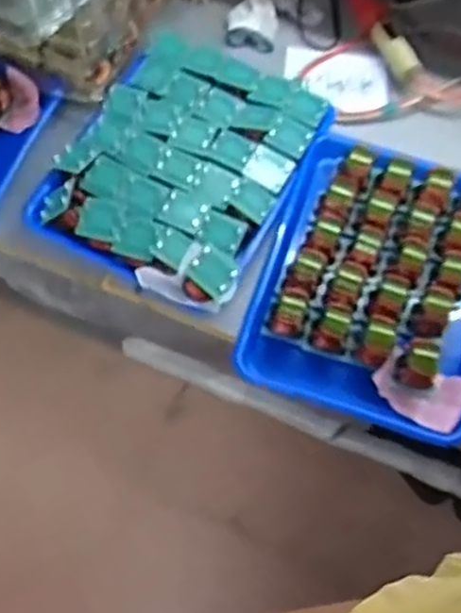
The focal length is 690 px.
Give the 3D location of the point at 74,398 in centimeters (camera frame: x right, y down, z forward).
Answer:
(-35.2, 20.8, 153.2)

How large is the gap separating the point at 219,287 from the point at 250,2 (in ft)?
1.594

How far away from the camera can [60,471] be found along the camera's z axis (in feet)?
4.935

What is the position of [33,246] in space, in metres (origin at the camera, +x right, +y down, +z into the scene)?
(-0.221, -0.066, 0.775)

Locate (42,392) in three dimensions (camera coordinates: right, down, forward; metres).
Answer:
(-0.428, 0.198, 1.551)

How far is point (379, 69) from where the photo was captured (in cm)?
99.1

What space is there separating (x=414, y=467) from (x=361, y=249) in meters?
0.636

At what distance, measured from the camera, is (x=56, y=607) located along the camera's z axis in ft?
4.741

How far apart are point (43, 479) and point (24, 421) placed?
142 millimetres

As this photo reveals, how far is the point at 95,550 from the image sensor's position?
147.4 centimetres

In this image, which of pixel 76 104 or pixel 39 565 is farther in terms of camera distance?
pixel 39 565

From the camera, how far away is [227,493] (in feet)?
4.513

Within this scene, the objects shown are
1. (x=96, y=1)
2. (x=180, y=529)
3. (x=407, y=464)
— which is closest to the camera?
(x=96, y=1)

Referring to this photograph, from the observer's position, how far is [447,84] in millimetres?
1137

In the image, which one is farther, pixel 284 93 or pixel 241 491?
pixel 241 491

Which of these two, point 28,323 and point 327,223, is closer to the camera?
point 327,223

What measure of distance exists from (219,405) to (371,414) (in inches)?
27.77

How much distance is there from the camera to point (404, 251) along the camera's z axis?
0.798 metres

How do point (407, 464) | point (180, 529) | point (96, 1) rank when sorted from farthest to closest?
point (180, 529)
point (407, 464)
point (96, 1)

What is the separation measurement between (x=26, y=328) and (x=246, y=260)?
904mm

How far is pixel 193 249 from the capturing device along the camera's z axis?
2.393 ft

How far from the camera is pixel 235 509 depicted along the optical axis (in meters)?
1.367

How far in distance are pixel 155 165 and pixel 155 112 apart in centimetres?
8.0
